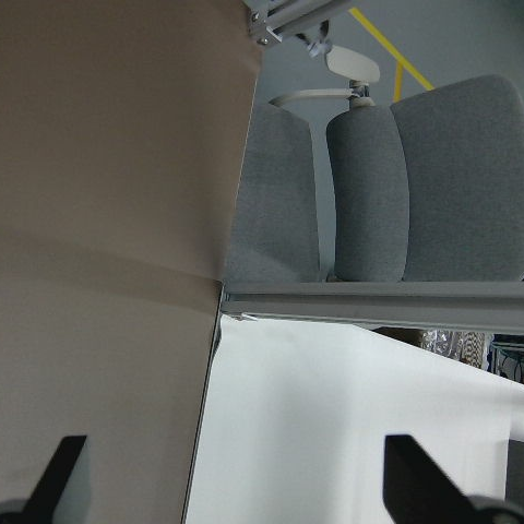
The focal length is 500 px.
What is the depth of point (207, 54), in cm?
50.9
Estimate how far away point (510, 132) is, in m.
1.026
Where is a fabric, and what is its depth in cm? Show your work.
Location: (368, 168)
Edge pixels: (335, 196), (407, 192)
Apparent size = √((407 - 335)² + (196 - 192)²) = 72 px
Actual size ≈ 16.3 cm
Distance from the camera = focal length · actual size / apparent size = 500 · 16.3 / 72 = 113.2 cm
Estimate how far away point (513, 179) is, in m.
1.027
